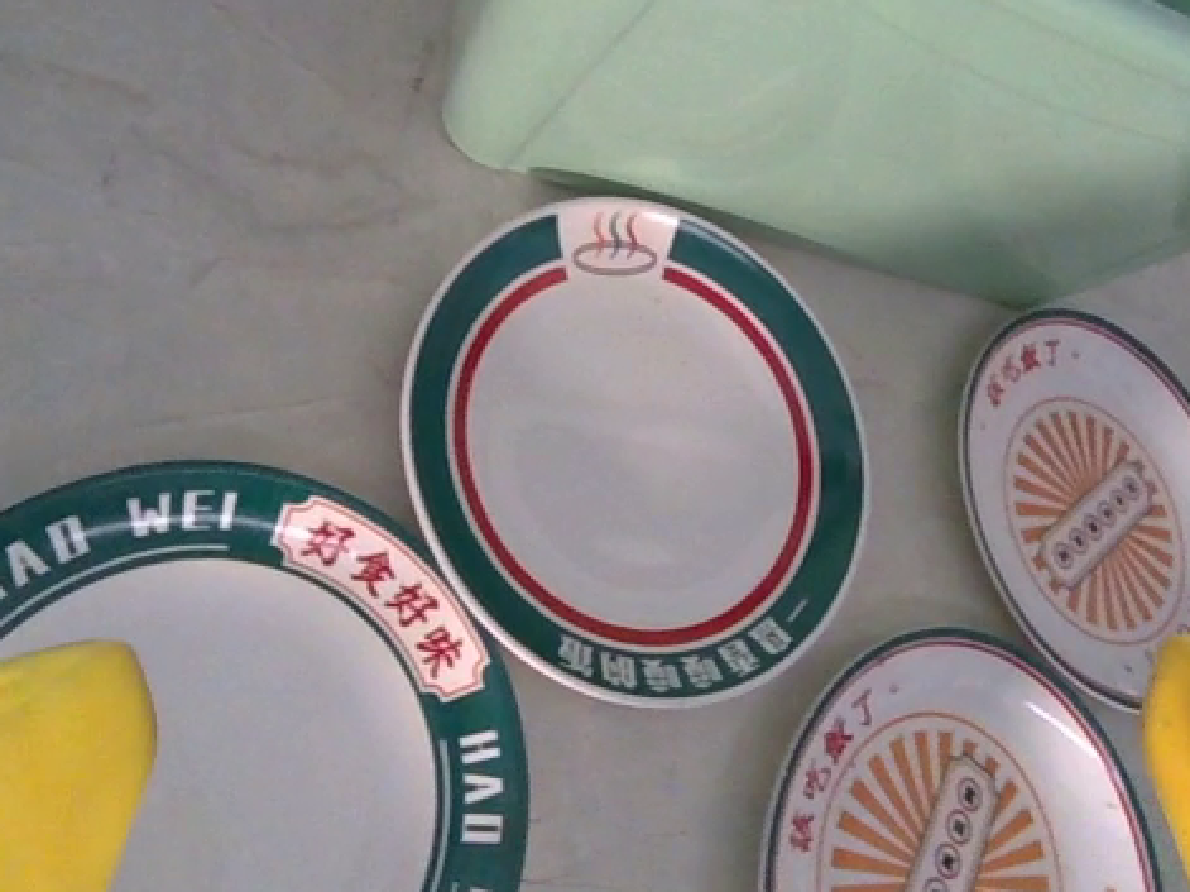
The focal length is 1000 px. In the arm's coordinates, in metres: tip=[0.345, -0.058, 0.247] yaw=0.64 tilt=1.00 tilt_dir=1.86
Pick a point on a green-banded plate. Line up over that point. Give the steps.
Green-banded plate: at (223, 718)
Spot straight below the gripper: (262, 765)
Offset right in the image ≈ -0.012 m
Offset up in the image ≈ 0.011 m
Image right, in the arm's axes = (cos(yaw), sin(yaw)) = (cos(0.64), sin(0.64)) = (0.802, 0.597)
Image up, in the arm's axes = (-sin(yaw), cos(yaw)) = (-0.597, 0.802)
Move = offset right * image right + offset up * image up = -0.012 * (0.802, 0.597) + 0.011 * (-0.597, 0.802) = (-0.016, 0.002) m
New position = tip + move = (0.345, -0.058) + (-0.016, 0.002) = (0.329, -0.056) m
Length of the move = sqrt((-0.016)^2 + 0.002^2) = 0.016 m
Already lined up (within 0.02 m)? 0.016 < 0.02, so yes
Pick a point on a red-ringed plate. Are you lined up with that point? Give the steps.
Red-ringed plate: at (635, 453)
Spot straight below the gripper: (262, 765)
Offset right in the image ≈ 0.115 m
Offset up in the image ≈ 0.105 m
Image right, in the arm's axes = (cos(yaw), sin(yaw)) = (cos(0.64), sin(0.64)) = (0.802, 0.597)
Image up, in the arm's axes = (-sin(yaw), cos(yaw)) = (-0.597, 0.802)
Move = offset right * image right + offset up * image up = 0.115 * (0.802, 0.597) + 0.105 * (-0.597, 0.802) = (0.030, 0.153) m
New position = tip + move = (0.345, -0.058) + (0.030, 0.153) = (0.375, 0.095) m
Length of the move = sqrt(0.030^2 + 0.153^2) = 0.156 m
Lined up (within 0.02 m)? 0.156 >= 0.02, so no
